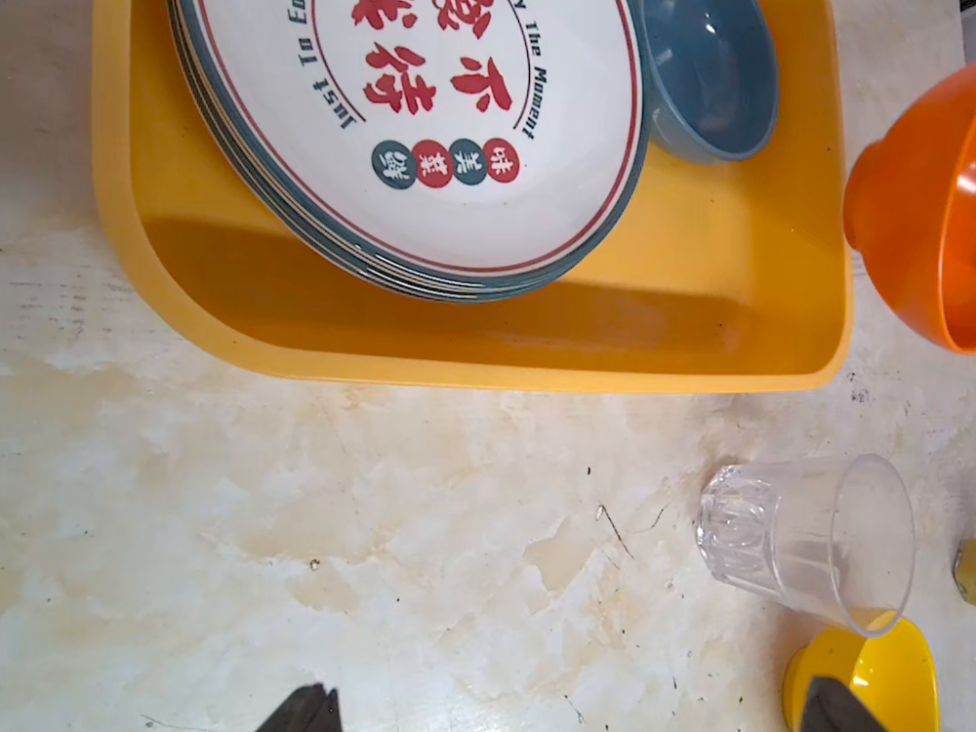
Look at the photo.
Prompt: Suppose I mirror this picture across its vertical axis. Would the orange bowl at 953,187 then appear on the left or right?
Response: left

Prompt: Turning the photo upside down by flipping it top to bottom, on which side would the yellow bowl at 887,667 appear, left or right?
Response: right

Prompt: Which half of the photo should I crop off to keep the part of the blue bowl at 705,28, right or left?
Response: left

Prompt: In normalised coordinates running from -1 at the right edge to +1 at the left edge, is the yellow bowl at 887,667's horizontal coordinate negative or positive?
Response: negative

